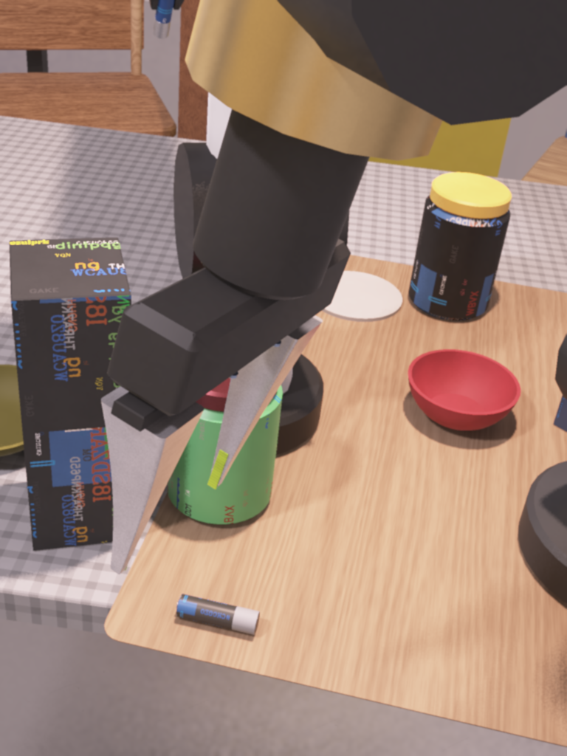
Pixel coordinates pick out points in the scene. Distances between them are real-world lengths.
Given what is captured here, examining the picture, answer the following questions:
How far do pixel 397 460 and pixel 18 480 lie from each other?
0.284 metres

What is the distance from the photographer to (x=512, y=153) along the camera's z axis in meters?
3.541

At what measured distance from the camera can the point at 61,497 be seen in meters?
0.600

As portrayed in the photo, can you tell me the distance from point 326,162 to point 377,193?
882mm

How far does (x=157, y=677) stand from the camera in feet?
4.886

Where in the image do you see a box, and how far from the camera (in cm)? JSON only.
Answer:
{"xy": [66, 381], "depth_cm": 55.1}

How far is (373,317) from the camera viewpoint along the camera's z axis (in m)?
0.899

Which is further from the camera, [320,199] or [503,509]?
[503,509]

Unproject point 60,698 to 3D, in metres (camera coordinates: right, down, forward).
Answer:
(-0.341, 0.490, 1.443)

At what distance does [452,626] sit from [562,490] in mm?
136

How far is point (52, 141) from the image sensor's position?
1197 mm

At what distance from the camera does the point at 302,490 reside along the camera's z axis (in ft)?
2.274

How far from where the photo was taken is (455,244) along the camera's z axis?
2.834 feet

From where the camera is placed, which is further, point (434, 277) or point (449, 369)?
point (434, 277)

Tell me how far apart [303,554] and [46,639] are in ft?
3.350

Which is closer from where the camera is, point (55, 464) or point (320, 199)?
point (320, 199)

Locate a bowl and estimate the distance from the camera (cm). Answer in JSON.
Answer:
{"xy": [462, 388], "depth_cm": 80.7}

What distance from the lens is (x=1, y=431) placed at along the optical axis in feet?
2.340

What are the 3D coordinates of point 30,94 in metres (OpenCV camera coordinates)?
(-0.612, -0.687, 2.281)
